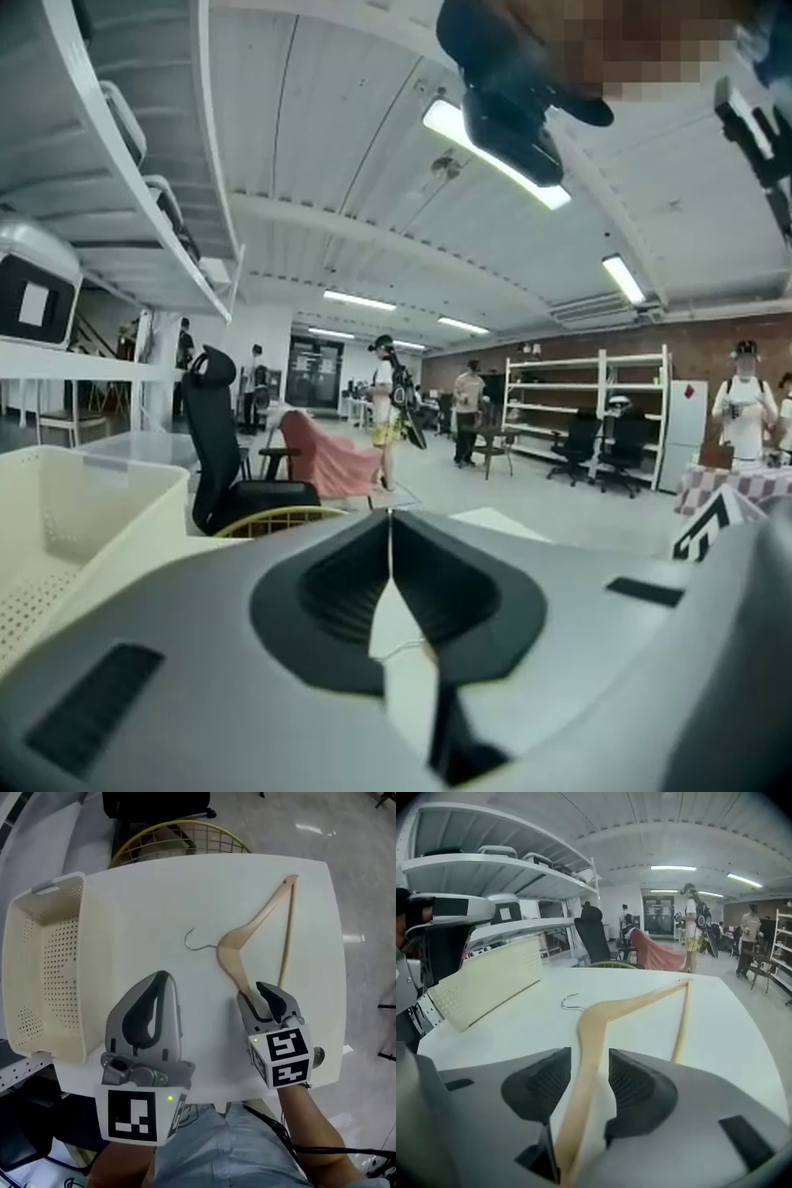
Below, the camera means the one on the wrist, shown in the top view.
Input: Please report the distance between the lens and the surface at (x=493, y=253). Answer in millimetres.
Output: 2657 mm
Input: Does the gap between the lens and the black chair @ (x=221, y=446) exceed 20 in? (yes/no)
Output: yes
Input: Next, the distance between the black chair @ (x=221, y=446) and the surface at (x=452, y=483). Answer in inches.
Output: 98.9 in
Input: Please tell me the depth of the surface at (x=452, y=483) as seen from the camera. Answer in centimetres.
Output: 280.5 cm
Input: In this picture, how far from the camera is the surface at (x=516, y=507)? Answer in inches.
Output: 86.4 in
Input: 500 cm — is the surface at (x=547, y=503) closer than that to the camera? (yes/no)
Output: yes
